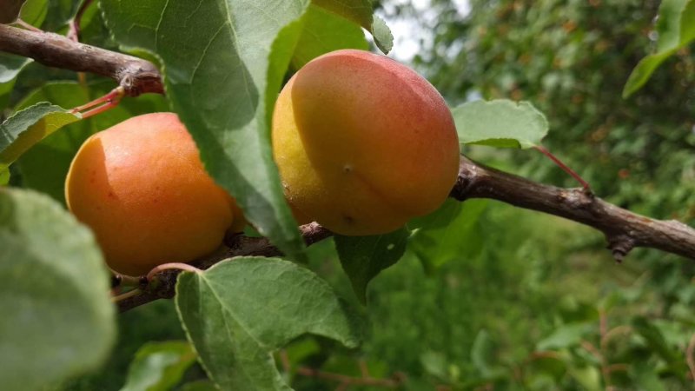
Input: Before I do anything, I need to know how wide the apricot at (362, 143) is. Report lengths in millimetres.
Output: Approximately 44 mm.
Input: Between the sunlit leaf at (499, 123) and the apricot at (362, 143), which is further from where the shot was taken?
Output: The sunlit leaf.
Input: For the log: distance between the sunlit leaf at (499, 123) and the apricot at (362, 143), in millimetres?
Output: Approximately 82 mm.
